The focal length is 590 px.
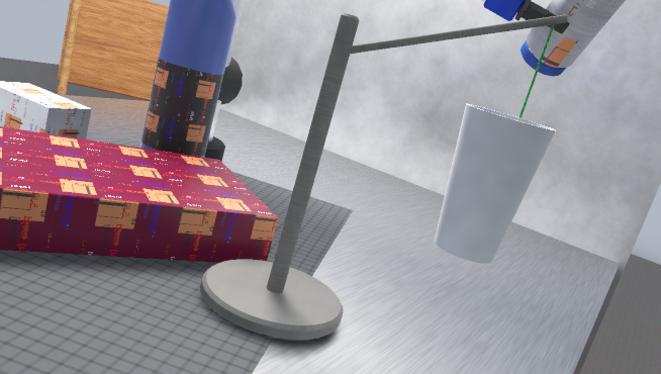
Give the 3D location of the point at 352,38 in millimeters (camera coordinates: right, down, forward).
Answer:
(17, -119, 478)

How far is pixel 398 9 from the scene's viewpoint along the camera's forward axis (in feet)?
4.14

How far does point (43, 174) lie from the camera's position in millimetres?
535

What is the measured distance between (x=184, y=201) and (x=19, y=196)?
14.3 cm

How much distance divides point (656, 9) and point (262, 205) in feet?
2.69

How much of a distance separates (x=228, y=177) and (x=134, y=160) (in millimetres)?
107

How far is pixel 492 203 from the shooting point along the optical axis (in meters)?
0.45

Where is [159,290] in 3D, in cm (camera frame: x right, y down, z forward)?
(-14.5, 8.8, 50.2)

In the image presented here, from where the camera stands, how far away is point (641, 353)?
2.54 meters

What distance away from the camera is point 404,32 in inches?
49.61

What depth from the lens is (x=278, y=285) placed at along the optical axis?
52.6 centimetres

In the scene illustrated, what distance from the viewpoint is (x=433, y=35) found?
1.565 feet

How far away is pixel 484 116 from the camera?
1.439 ft

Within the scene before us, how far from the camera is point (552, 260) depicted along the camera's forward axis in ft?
3.19

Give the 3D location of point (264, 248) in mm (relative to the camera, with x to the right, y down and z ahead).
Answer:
(-68, 63, 610)

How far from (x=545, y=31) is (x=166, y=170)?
1.627 ft
